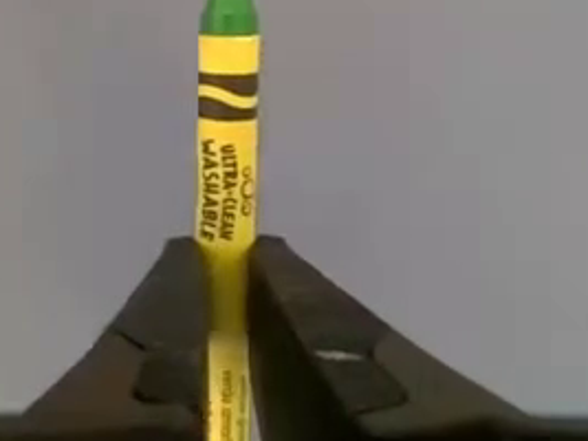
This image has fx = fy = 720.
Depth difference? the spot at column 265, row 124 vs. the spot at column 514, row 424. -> ~102 millimeters
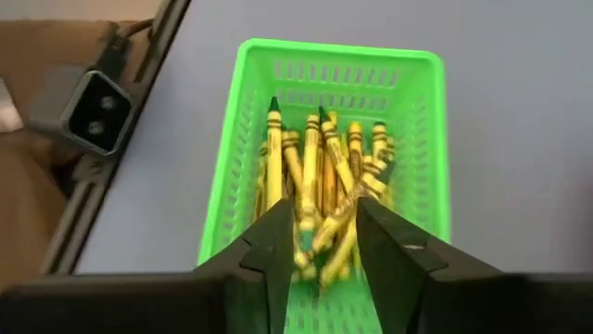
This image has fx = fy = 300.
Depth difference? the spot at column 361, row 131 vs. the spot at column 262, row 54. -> ~32 millimeters
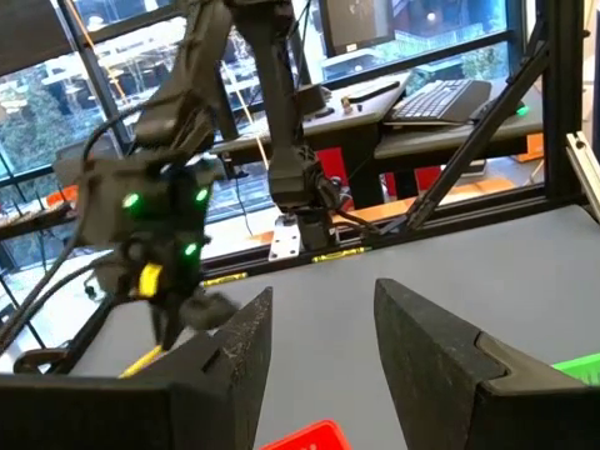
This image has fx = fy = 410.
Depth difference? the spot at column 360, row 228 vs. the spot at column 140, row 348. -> ~119 millimeters
